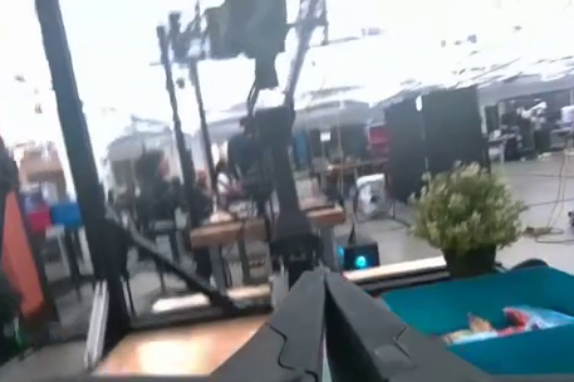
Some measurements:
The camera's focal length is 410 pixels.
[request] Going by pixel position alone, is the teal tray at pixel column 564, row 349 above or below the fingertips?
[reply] In the photo, the teal tray at pixel column 564, row 349 is below the fingertips.
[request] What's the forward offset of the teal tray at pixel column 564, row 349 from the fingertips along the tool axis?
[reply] That'd be 25.7 cm.
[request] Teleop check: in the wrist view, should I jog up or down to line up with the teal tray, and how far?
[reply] I'd say 21.5 cm down.
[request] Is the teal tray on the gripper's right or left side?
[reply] Right, that's it.
